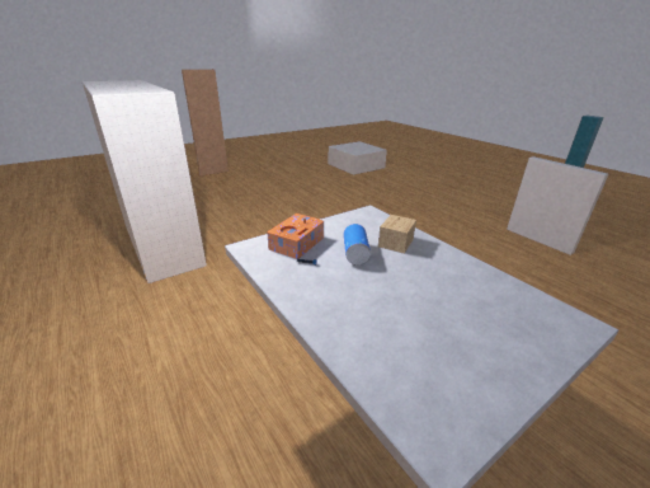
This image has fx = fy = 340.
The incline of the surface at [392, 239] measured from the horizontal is 90 degrees.
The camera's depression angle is 29 degrees.
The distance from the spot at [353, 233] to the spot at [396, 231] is 12cm.
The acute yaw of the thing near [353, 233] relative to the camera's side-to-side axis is 90 degrees.
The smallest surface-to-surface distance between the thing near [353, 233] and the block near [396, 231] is 3cm.
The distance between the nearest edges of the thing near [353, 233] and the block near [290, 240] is 7cm.
